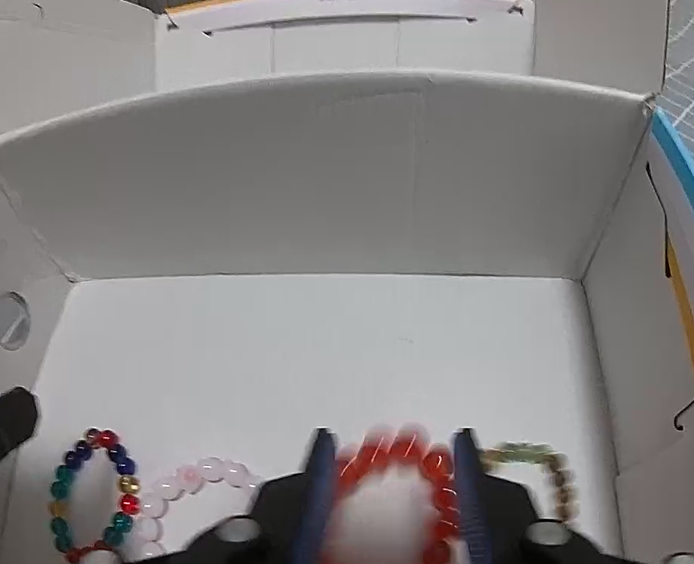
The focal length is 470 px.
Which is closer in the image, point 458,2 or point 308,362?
point 308,362

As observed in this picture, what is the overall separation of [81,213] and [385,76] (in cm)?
18.1

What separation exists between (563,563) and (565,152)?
166mm

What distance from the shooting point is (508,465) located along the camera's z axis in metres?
0.183

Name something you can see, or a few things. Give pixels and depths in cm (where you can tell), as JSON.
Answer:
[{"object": "red bracelet", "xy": [395, 533]}, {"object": "box", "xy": [312, 179], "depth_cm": 20.7}, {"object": "multicoloured bracelet", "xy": [93, 495]}, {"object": "brownish-green bracelet", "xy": [546, 473]}]

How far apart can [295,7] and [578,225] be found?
0.308 meters

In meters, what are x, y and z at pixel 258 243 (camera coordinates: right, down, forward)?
(-0.047, -0.021, 0.244)

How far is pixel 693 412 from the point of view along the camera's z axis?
11.7 centimetres

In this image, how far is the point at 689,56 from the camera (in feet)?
1.570

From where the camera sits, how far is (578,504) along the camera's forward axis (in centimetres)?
16.8

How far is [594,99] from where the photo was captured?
155 millimetres

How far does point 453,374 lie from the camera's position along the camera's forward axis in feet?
0.703

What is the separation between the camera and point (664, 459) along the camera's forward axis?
132mm

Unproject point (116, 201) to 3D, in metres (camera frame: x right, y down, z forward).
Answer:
(-0.123, -0.045, 0.224)

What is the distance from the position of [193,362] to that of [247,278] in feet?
0.189

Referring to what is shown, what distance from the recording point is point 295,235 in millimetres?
237

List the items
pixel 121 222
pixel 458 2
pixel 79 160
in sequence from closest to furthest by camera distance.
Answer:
1. pixel 79 160
2. pixel 121 222
3. pixel 458 2

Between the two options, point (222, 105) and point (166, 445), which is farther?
point (166, 445)
